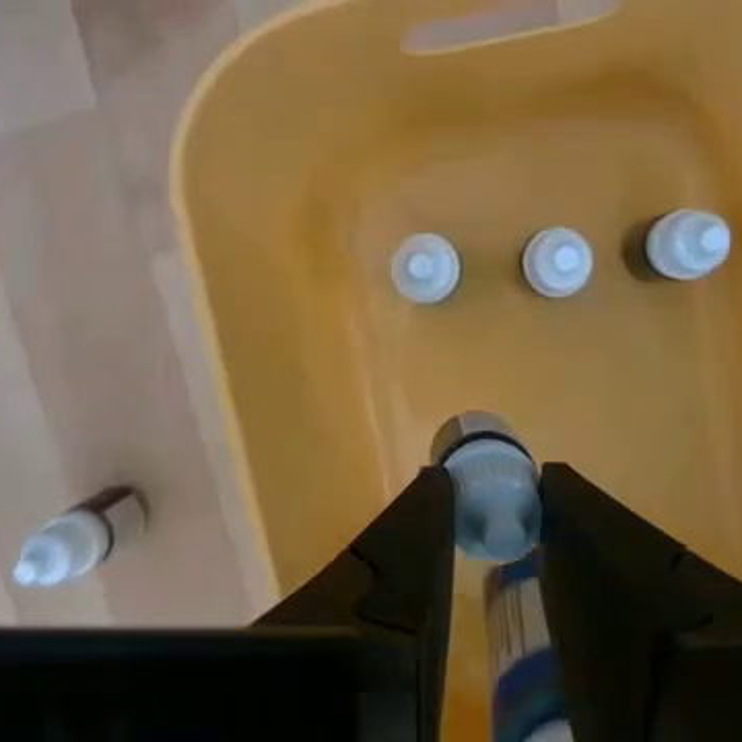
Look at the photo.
Query: What's the grasp width for the white cap at pixel 687,246 (cm)?
Result: 2.0 cm
Query: What distance separates the orange-yellow plastic tray at pixel 646,112 from the camera (cm)?
Result: 19.5 cm
Query: how big is the small bottle at pixel 77,538 lengthwise
I need it in cm.
Result: 4.3 cm
